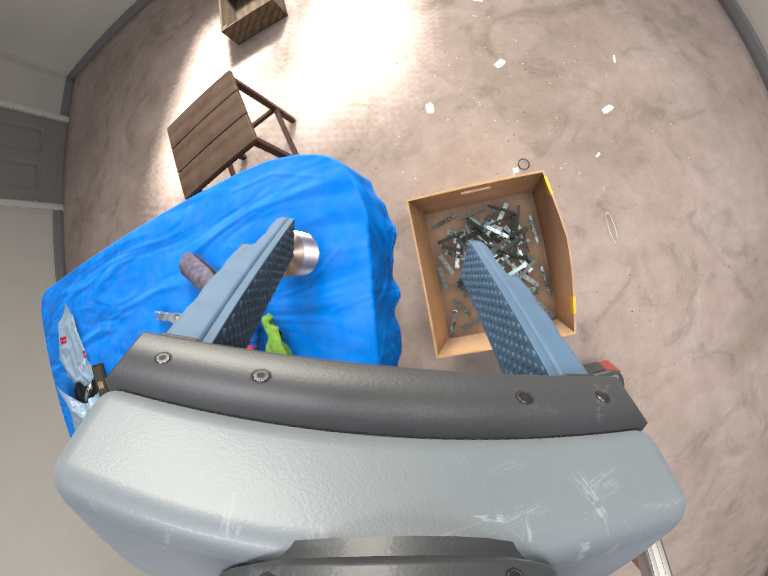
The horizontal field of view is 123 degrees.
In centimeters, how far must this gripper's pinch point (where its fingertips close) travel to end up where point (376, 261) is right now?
31.9

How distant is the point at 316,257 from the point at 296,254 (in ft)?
0.129

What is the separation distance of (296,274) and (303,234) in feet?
0.196

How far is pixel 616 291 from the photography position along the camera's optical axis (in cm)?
103.8

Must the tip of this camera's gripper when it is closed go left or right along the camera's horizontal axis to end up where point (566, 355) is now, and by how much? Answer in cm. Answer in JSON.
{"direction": "right", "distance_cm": 6.5}

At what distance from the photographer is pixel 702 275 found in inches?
36.52

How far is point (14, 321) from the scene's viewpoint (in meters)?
1.521

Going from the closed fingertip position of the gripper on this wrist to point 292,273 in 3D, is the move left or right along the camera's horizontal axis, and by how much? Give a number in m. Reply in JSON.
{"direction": "left", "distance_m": 0.126}

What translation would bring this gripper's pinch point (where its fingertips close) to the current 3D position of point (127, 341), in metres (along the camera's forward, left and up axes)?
(0.481, 0.601, -0.149)

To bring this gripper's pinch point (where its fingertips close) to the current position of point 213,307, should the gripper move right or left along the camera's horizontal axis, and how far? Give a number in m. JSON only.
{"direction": "left", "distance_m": 0.053}

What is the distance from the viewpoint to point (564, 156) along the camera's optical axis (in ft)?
3.491

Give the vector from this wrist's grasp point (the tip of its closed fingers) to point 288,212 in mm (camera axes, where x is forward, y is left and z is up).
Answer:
(332, 147, 94)

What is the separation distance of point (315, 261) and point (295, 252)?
0.041 m

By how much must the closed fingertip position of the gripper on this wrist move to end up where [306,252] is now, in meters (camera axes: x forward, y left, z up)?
(0.283, 0.106, 0.026)

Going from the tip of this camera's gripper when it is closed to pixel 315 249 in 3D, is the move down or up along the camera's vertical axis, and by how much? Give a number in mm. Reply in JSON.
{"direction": "up", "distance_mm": 33}

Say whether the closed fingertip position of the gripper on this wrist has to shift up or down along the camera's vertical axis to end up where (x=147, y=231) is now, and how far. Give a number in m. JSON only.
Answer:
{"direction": "up", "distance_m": 0.097}

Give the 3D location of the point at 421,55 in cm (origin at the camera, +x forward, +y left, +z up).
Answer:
(118.2, -14.5, 89.9)

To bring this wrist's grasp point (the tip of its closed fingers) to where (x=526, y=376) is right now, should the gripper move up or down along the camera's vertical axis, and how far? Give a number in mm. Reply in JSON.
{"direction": "down", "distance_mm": 45}

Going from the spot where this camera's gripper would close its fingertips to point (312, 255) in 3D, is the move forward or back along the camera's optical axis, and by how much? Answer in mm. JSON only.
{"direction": "forward", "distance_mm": 301}

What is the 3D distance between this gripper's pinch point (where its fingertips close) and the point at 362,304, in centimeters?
30.8
